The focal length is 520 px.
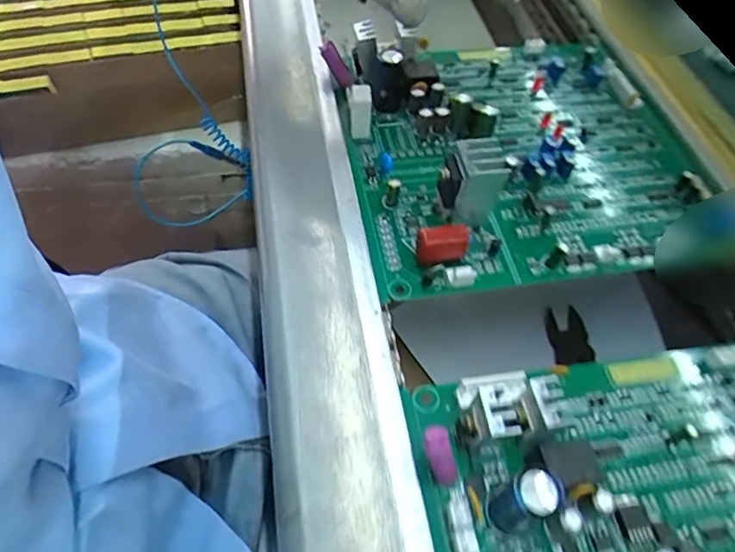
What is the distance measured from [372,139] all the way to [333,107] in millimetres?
30

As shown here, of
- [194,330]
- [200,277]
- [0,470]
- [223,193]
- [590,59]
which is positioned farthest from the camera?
[223,193]

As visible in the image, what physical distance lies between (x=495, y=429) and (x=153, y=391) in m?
0.204

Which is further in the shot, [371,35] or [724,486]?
[371,35]

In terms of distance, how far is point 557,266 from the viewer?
9.38 inches

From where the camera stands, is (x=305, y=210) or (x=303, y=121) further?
(x=303, y=121)

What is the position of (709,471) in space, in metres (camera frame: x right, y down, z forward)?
(0.125, 0.072, 0.191)

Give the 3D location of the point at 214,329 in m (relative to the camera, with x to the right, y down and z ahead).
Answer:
(-0.115, 0.040, 0.392)

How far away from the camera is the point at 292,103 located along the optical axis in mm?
283

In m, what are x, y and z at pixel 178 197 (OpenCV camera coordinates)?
(-0.238, -0.098, 0.659)

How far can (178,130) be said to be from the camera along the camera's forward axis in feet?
1.885

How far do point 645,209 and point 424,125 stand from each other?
4.85 inches

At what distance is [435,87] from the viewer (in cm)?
29.6

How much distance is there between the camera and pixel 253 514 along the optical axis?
1.018ft

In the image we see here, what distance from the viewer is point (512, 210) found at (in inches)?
10.26

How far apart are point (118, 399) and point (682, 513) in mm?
256

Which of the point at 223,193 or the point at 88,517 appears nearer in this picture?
the point at 88,517

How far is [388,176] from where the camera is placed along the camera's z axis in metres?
0.266

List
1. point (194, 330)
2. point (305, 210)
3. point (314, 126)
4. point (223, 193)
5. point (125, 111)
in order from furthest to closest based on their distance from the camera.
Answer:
point (223, 193) > point (125, 111) > point (194, 330) > point (314, 126) > point (305, 210)

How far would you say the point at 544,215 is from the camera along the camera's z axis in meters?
0.249

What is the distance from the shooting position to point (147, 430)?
0.889 ft

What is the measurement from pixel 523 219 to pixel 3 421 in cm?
23.0

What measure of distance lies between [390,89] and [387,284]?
4.57 inches
